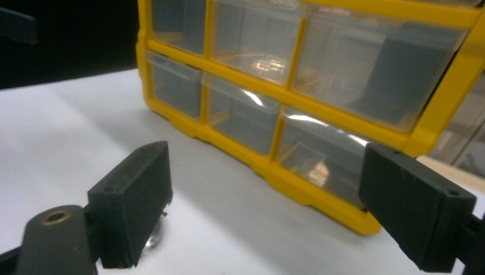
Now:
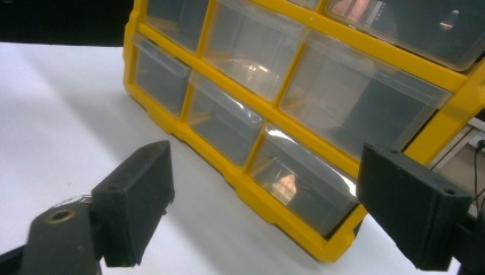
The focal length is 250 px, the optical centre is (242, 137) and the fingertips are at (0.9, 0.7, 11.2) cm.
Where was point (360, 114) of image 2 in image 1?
[379, 80]
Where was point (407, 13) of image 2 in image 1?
out of view
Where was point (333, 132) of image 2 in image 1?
[353, 102]
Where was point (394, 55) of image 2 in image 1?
[398, 8]
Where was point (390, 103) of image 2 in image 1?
[406, 61]
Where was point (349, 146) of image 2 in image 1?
[372, 113]
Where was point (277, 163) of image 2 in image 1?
[302, 147]
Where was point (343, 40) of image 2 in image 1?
[343, 6]
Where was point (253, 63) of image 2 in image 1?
[260, 54]
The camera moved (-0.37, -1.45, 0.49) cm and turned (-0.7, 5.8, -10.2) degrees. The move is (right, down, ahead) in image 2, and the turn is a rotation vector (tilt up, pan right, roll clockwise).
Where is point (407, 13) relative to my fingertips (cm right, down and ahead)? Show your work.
Same point in image 1: out of view, so can't triangulate
Depth by eye ≈ 18.2 cm
Right of the camera ≈ 12.2 cm
Down from the camera ≈ -9.2 cm
Offset = (right, down, depth) - fingertips = (12.2, -9.2, 18.2) - (0.9, 0.7, 11.2) = (11.3, -9.9, 7.0) cm
Is that point where the fingertips would close? no
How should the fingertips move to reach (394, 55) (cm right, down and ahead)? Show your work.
Same point in image 1: (398, 8)
Lens distortion: small
Without the rotation = (398, 8) rotated by (0.7, -5.8, 10.2) degrees = (385, 38)
Disparity in y = 38 - 55 = -17 px
Pixels from centre = 38 - 137 = -99 px
Depth = (focal length × move down - pixels from centre × move ahead) / disparity = (250 × (-1.45) - (-99) × 0.49) / (-17) = (-362.5 - (-48.51)) / (-17) = -313.99 / (-17) = 18.5 cm
Right of the camera ≈ 11.4 cm
Down from the camera ≈ -6.1 cm
Offset = (right, down, depth) - fingertips = (11.4, -6.1, 18.5) - (0.9, 0.7, 11.2) = (10.5, -6.8, 7.3) cm
Is that point where the fingertips would close? no
